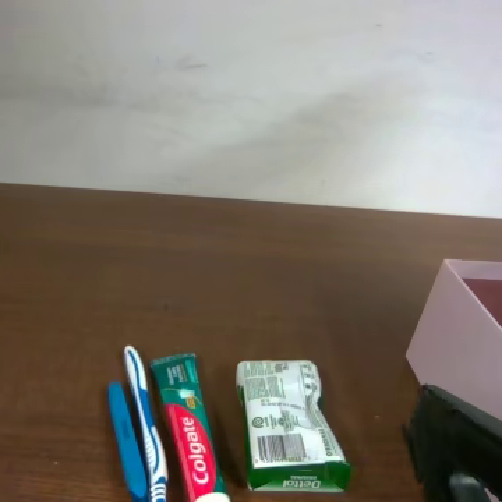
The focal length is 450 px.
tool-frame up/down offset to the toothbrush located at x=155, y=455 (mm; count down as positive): 150
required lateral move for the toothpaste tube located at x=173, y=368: left
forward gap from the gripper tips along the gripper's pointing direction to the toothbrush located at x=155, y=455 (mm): 114
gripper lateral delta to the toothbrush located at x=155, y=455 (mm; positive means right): -23
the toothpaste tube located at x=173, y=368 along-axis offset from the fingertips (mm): 187
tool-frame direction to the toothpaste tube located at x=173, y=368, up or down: down
